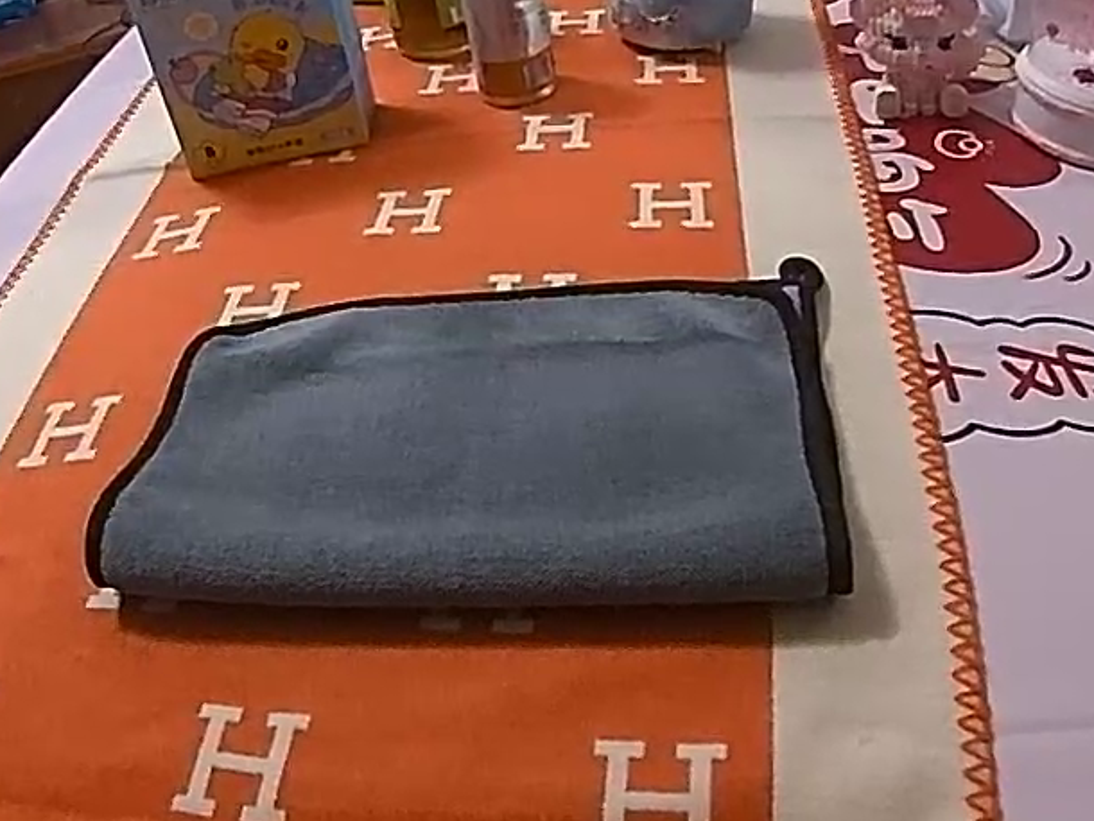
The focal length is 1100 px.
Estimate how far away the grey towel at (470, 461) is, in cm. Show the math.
Actual size ≈ 30.3 cm
Edges: (102, 496), (830, 427)
Size in pixels = √((830 - 102)² + (496 - 427)²) = 731 px
Distance from the camera = focal length · actual size / size in pixels = 1100 · 30.3 / 731 = 45.6 cm
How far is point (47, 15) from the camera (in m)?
2.201
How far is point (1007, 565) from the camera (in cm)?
39.1
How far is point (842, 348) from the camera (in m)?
0.480
